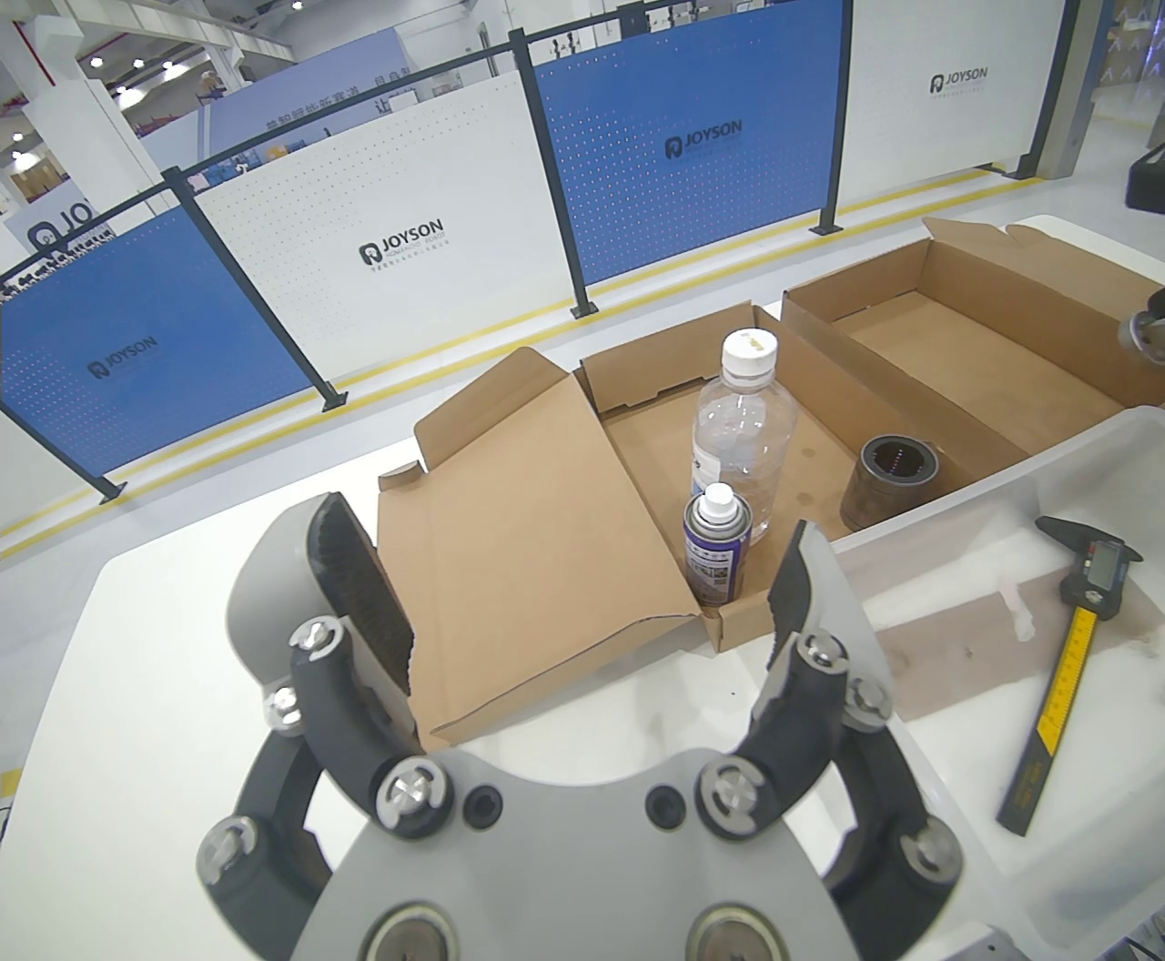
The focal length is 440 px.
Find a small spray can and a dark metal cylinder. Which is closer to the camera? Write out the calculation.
Small spray can: pixel (717, 519), depth ≈ 27.4 cm
Dark metal cylinder: pixel (896, 469), depth ≈ 32.8 cm
Depths: 27.4 < 32.8
Answer: small spray can
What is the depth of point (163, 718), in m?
0.40
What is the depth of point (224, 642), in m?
0.44
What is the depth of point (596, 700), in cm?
32.1
